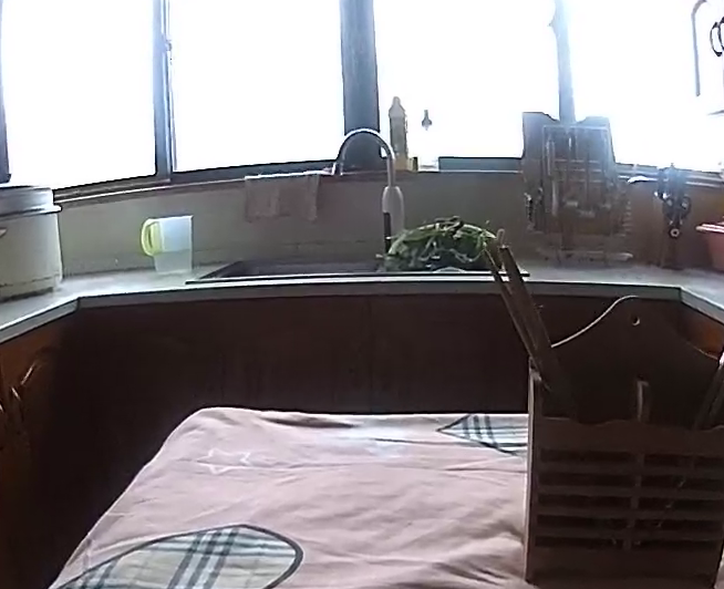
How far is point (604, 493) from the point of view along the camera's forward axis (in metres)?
0.404

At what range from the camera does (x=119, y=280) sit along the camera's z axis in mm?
1812

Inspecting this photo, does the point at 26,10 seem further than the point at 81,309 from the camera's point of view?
Yes

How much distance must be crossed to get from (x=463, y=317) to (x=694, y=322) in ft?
1.673

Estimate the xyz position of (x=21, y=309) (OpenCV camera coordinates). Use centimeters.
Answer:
(-77.7, 0.5, 144.1)

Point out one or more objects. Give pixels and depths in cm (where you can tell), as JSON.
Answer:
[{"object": "sink", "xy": [309, 268]}, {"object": "slatted wooden utensil holder", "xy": [630, 485], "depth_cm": 40.2}]

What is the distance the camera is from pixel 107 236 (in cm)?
212.4

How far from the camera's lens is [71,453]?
4.945 feet

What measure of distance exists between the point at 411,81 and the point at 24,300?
1.351 m

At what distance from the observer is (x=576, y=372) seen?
0.454m

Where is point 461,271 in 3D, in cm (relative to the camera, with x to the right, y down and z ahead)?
(22.5, -5.5, 156.0)

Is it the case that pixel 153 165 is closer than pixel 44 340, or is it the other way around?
pixel 44 340

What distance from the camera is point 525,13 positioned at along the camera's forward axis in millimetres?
2113

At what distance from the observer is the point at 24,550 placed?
1.253 m

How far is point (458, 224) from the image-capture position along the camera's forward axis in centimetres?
178.3

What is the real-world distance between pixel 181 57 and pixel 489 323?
1.467 m

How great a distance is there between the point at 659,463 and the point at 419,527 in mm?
192
